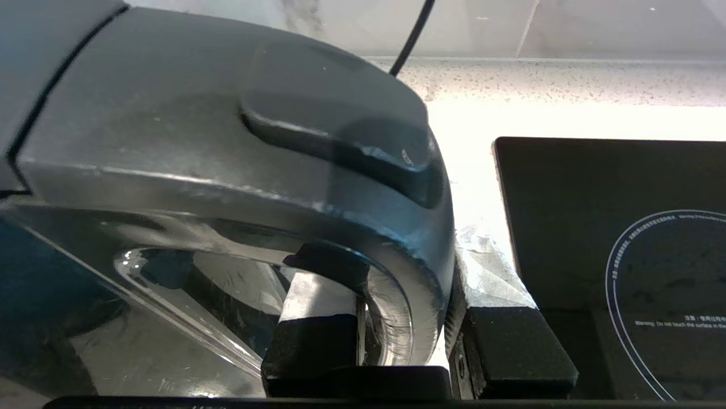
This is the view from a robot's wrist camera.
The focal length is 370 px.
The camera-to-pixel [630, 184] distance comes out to 0.35 meters.
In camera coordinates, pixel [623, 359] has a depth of 0.27 meters.
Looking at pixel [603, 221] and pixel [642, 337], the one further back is pixel [603, 221].
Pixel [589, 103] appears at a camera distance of 0.40 meters.
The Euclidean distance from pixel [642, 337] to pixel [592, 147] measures 0.19 meters.
